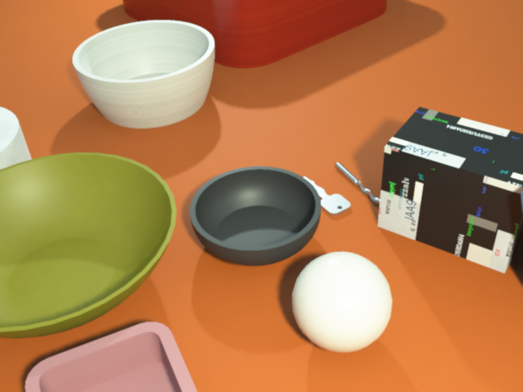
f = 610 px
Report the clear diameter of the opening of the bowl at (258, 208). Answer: 8.3 centimetres
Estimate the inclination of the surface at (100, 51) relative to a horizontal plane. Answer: 81°
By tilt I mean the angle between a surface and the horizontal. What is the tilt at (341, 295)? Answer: 36°
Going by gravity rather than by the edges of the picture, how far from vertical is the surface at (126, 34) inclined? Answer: 6°
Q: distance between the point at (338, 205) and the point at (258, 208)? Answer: 6.0 centimetres
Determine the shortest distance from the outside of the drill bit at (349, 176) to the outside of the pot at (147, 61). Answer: 14.9 centimetres
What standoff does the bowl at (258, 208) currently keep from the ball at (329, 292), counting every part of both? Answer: 2.7 centimetres
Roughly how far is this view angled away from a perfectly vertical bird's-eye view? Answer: 51°
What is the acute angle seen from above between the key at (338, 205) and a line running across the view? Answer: 58°
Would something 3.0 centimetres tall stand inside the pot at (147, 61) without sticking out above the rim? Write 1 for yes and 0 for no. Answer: 1
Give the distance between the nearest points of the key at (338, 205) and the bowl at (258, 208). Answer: 1.9 centimetres
